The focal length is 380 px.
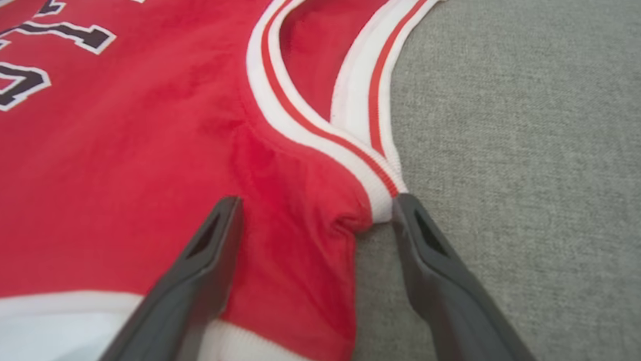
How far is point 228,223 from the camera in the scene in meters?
0.097

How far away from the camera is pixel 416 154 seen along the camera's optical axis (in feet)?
0.424

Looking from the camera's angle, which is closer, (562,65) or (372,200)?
(372,200)

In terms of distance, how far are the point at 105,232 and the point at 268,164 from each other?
0.170 ft

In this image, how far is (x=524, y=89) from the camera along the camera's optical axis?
0.475 ft

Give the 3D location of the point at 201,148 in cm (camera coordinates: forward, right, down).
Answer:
(12.9, -4.0, -1.1)

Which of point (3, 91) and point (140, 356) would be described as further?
point (3, 91)

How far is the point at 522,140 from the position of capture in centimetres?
12.9

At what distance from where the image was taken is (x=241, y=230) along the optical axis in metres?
0.106

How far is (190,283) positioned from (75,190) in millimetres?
68

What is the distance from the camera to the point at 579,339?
0.090m

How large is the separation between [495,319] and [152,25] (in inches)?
6.90

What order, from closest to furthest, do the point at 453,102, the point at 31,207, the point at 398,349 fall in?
1. the point at 398,349
2. the point at 31,207
3. the point at 453,102

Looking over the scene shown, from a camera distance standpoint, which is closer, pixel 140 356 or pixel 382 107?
pixel 140 356

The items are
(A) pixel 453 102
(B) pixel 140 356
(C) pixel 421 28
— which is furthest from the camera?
(C) pixel 421 28

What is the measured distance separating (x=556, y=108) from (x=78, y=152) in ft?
0.558

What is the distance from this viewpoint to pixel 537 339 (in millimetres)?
91

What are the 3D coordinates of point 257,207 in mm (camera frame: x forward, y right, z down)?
(115, -19, 8)

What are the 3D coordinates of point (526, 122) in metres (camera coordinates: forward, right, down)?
(0.134, 0.074, -0.021)

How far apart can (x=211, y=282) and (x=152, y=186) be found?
0.169 ft

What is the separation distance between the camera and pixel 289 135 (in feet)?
0.415

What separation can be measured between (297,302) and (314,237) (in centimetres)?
1.8

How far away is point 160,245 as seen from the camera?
10.8 centimetres
